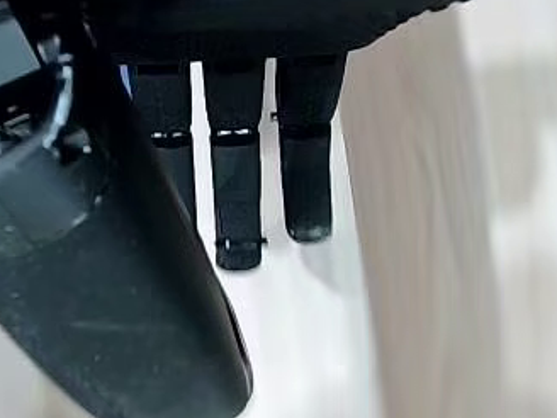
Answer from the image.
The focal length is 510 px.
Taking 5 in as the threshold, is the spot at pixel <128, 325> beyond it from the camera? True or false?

False

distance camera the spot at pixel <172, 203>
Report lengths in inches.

About 2.6 in from the camera.

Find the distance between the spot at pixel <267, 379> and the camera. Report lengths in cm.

The camera is 21.0 cm from the spot at pixel <267, 379>.

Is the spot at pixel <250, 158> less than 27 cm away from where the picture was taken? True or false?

True

